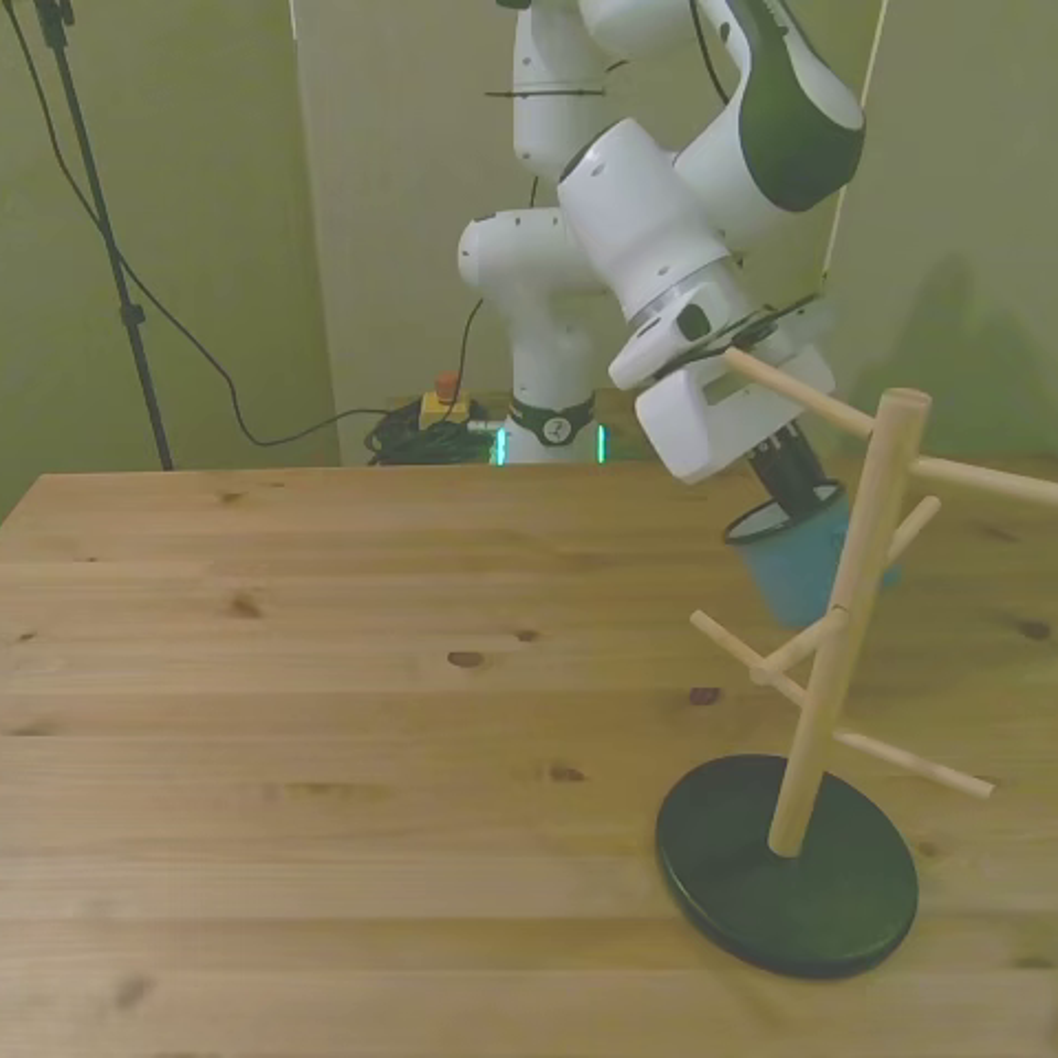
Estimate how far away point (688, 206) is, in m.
0.613
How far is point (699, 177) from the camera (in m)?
0.643
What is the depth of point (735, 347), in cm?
61.4
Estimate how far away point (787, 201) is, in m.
0.622
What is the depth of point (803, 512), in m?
0.634
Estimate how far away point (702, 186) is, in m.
0.643
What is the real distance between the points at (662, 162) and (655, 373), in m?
0.157
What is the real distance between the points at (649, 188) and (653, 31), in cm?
21.8
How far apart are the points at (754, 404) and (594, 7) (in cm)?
38.8
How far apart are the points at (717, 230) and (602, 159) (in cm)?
11.1
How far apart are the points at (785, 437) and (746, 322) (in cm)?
8.8
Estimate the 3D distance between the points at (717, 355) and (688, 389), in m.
0.047
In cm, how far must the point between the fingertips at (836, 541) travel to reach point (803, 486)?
5.3
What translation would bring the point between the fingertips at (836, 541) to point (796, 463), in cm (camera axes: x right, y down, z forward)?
-3.4, -5.6, -1.1
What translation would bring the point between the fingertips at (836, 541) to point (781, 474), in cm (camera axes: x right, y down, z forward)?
-4.5, -4.8, -1.1
